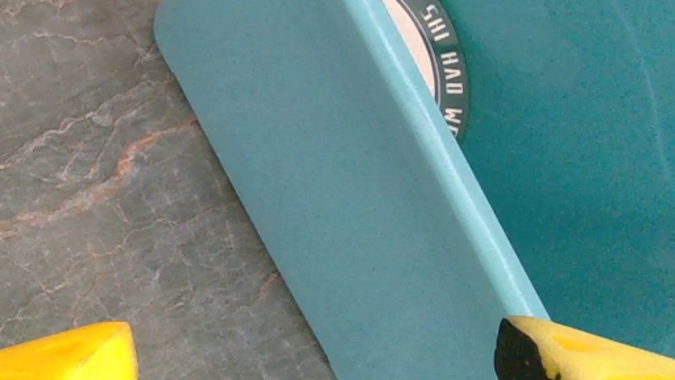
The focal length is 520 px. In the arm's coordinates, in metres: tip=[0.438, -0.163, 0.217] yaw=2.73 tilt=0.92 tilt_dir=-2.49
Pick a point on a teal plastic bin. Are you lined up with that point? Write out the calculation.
Teal plastic bin: pixel (593, 165)
Going straight down, the gripper lands at: (106, 333)
Gap right in the image ≈ 0.272 m
Gap up in the image ≈ 0.099 m
Image right, in the arm's axes = (cos(yaw), sin(yaw)) = (cos(2.73), sin(2.73)) = (-0.916, 0.400)
Image up, in the arm's axes = (-sin(yaw), cos(yaw)) = (-0.400, -0.916)
Move = gap right * image right + gap up * image up = 0.272 * (-0.916, 0.400) + 0.099 * (-0.400, -0.916) = (-0.289, 0.018) m
New position = tip + move = (0.438, -0.163) + (-0.289, 0.018) = (0.149, -0.145) m
Distance to move = sqrt((-0.289)^2 + 0.018^2) = 0.290 m
Lined up (within 0.02 m)? 0.290 >= 0.02, so no
